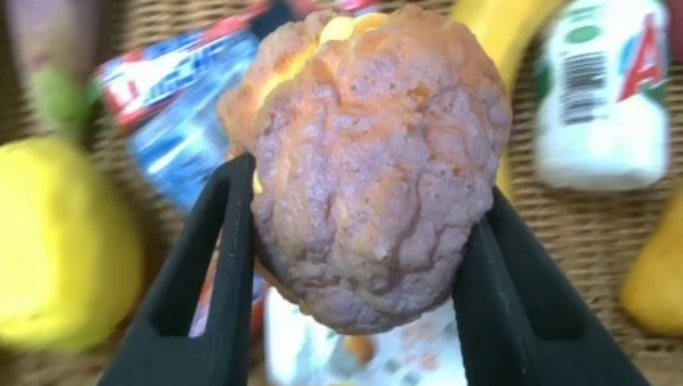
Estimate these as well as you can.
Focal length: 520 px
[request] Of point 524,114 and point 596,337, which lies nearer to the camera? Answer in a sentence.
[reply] Point 596,337 is in front.
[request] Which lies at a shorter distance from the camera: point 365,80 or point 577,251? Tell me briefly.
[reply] Going with point 365,80.
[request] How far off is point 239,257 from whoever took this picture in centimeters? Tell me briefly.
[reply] Estimated at 10 cm.
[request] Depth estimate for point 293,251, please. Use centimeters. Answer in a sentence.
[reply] The depth is 11 cm.
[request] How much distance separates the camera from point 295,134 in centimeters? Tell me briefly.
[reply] 11 cm from the camera.
